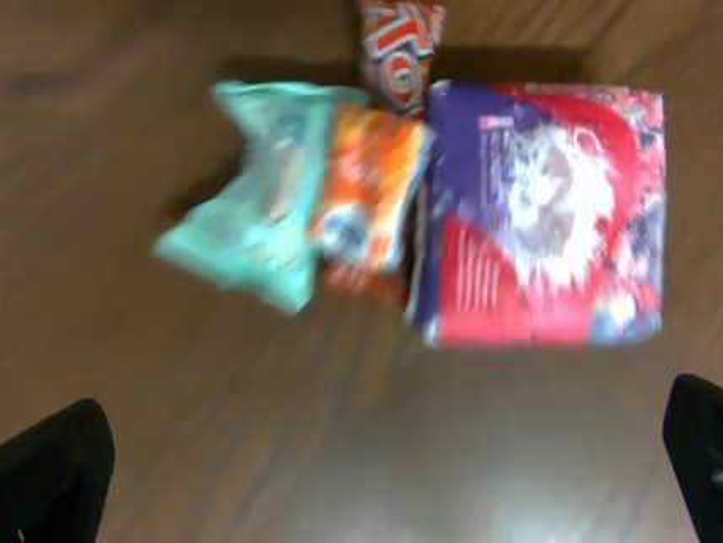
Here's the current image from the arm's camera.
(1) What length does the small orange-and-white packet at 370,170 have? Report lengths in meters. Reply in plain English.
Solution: The longest visible dimension of the small orange-and-white packet at 370,170 is 0.074m.
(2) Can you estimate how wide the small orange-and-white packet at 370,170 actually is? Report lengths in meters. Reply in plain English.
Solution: Width-wise, the small orange-and-white packet at 370,170 comes in at 0.043m.
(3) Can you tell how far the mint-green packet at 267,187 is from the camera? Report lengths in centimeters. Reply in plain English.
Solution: The mint-green packet at 267,187 has a depth from the camera of 28.5cm.
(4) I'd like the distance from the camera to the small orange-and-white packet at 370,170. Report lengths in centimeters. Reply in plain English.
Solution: Relative to the camera, the small orange-and-white packet at 370,170 sits at a depth of 25.9cm.
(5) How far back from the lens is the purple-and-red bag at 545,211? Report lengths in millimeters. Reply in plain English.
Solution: In camera coordinates, the purple-and-red bag at 545,211 has a depth of 264mm.
